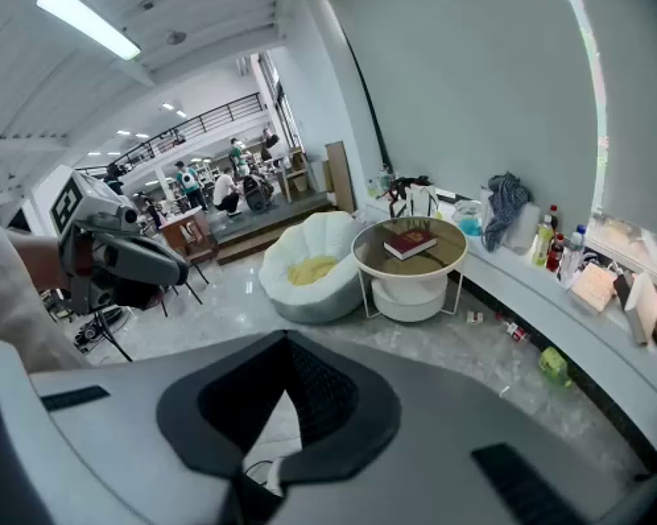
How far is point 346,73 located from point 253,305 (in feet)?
7.846

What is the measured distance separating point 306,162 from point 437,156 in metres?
2.307

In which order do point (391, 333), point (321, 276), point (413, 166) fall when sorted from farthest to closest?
point (413, 166) → point (321, 276) → point (391, 333)

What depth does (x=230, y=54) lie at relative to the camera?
162.6cm

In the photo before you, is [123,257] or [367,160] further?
[367,160]

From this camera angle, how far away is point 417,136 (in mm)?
1363

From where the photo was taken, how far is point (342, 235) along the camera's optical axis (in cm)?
156.1

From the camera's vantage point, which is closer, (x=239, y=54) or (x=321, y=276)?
(x=321, y=276)

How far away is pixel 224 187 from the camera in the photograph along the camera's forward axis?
3.116m

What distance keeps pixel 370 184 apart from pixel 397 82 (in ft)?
3.240

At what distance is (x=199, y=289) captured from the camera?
2.011 meters

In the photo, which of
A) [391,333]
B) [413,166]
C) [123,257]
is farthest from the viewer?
[413,166]

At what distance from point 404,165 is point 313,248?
3.749 ft

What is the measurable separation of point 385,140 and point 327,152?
1093 millimetres

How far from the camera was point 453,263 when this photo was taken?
86.1 cm

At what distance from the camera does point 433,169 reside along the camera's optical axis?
138.9 centimetres

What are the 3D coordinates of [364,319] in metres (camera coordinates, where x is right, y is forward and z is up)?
(0.238, 1.300, -0.370)

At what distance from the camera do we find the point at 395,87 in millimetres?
1252

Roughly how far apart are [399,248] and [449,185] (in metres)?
0.797

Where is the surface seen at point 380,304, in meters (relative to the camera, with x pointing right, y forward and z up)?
(0.316, 1.219, -0.252)

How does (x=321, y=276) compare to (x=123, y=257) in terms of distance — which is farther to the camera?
(x=321, y=276)

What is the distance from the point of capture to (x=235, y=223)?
10.026 ft

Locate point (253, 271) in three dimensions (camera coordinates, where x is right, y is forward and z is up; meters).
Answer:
(-0.830, 2.135, -0.109)
